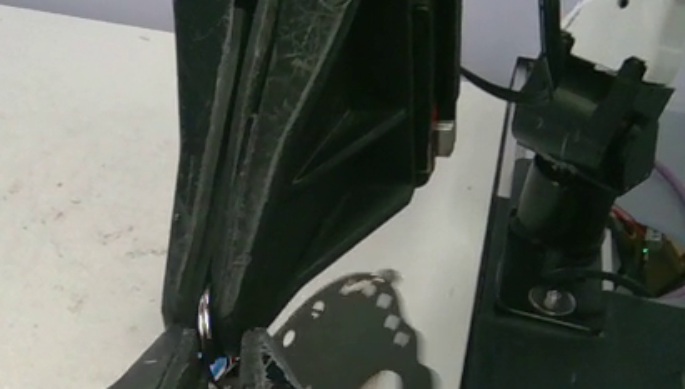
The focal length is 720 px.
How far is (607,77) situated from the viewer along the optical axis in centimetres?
46.4

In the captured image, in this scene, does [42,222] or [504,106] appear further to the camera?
[504,106]

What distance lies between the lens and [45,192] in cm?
55.8

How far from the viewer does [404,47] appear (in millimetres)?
178

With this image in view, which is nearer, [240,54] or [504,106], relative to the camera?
[240,54]

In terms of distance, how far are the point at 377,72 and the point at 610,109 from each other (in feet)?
1.054

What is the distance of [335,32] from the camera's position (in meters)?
0.155

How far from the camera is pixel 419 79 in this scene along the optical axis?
18.5cm

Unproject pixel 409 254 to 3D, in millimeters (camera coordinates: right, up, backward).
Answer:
(48, -45, -545)

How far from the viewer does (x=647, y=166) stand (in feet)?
1.657

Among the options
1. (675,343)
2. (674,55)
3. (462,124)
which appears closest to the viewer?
(674,55)

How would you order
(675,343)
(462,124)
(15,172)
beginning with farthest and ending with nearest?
1. (462,124)
2. (15,172)
3. (675,343)

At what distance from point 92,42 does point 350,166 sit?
68.6 centimetres

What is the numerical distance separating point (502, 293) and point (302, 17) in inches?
15.22

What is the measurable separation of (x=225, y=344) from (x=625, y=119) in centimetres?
38.2

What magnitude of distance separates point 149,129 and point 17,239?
0.587ft

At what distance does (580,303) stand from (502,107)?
0.281m

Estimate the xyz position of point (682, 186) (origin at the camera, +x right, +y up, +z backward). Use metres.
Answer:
(0.286, 0.005, -0.657)

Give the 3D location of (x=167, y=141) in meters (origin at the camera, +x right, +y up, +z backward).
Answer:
(-0.157, 0.048, -0.637)

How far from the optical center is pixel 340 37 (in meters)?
0.156

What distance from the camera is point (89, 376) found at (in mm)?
415

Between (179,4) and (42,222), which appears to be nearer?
(179,4)

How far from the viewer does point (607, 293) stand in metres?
0.530
